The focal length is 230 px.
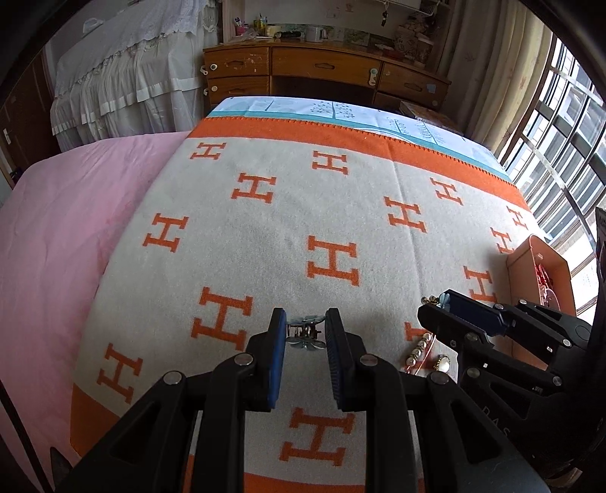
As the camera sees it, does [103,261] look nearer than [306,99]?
Yes

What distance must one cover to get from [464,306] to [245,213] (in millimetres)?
214

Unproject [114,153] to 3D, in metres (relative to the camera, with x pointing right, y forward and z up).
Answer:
(-0.608, 0.514, 0.338)

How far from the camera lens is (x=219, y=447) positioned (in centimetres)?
4.0

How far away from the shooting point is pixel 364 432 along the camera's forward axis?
0.13 metres

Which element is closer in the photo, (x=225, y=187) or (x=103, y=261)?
(x=225, y=187)

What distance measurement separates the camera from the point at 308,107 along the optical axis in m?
0.39

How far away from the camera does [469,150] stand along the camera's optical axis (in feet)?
1.24

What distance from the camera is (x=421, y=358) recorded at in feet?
0.53

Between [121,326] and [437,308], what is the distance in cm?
25.6

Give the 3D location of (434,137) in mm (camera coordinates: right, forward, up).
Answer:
(277, 381, 250)

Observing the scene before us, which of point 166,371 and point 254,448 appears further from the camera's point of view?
point 166,371

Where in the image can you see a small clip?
[304,334]

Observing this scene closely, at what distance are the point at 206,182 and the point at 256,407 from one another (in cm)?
25.7

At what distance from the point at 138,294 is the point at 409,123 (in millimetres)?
550

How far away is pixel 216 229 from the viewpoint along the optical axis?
0.719 ft

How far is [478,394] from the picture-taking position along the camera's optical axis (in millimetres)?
61

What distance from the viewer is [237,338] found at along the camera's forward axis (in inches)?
6.57
